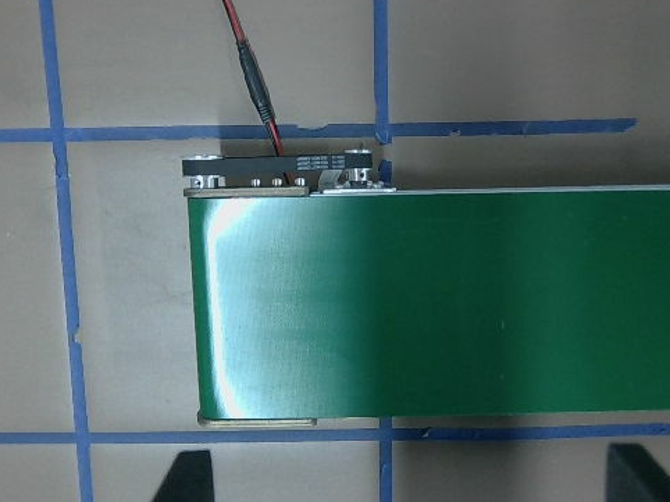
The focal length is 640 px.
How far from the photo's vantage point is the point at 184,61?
18.40 inches

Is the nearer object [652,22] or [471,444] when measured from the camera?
[652,22]

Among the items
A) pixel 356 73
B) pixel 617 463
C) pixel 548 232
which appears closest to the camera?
pixel 617 463

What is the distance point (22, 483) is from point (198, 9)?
1.323 ft

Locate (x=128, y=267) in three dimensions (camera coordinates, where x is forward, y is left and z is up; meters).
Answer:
(0.500, 0.158, -0.013)

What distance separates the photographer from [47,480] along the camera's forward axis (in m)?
0.538

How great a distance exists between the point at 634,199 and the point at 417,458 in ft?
0.862

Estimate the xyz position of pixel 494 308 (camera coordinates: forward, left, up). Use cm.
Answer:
(42.2, -10.5, -3.7)

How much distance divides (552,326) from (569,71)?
186 mm

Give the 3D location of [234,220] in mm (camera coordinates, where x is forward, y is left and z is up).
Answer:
(415, 65, 20)

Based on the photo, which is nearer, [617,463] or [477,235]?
[617,463]

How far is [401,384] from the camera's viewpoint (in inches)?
17.08

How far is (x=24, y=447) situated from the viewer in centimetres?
53.3

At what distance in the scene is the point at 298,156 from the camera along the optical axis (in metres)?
0.437

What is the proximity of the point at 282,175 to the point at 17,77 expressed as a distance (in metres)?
0.211

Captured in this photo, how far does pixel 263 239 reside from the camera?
41.7cm

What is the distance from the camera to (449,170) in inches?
18.75

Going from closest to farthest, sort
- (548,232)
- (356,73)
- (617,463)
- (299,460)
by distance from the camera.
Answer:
(617,463) < (548,232) < (356,73) < (299,460)

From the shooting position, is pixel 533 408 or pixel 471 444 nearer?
pixel 533 408

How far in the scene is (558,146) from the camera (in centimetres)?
47.0

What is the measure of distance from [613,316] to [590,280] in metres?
0.030

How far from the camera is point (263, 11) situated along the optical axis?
458mm

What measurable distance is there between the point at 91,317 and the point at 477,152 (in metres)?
0.323
